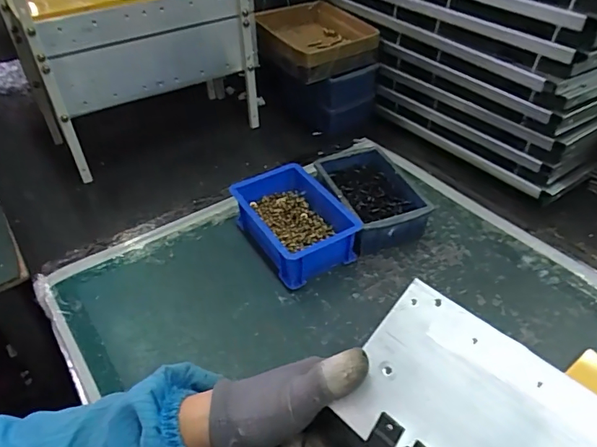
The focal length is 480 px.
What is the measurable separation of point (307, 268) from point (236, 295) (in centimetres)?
8.4

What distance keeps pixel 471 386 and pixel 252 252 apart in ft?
1.11

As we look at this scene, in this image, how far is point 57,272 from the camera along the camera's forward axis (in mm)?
548

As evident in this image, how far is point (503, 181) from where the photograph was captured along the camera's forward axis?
643mm

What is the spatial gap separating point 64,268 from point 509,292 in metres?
0.50

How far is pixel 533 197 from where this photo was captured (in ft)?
2.02

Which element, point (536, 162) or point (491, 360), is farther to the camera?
point (536, 162)

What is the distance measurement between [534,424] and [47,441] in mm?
321

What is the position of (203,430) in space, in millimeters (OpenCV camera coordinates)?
(-64, 141, 322)

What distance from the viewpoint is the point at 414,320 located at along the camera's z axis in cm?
30.3

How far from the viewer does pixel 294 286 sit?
1.708ft

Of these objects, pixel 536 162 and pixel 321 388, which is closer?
pixel 321 388

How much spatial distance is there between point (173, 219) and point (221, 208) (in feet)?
0.21

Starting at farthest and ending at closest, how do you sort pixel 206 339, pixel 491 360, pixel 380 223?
pixel 380 223
pixel 206 339
pixel 491 360

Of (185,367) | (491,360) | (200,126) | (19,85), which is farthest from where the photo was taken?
(19,85)

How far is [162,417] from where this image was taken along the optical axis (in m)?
0.33

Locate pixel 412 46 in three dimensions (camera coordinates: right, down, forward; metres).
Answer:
(0.167, -0.260, 0.702)

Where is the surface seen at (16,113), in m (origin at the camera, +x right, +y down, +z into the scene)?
(-0.518, -0.202, 0.871)

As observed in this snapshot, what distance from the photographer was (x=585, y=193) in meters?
0.64

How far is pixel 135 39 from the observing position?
61.2 cm

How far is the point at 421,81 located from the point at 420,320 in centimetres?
47.4

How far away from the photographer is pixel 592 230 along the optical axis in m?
0.58
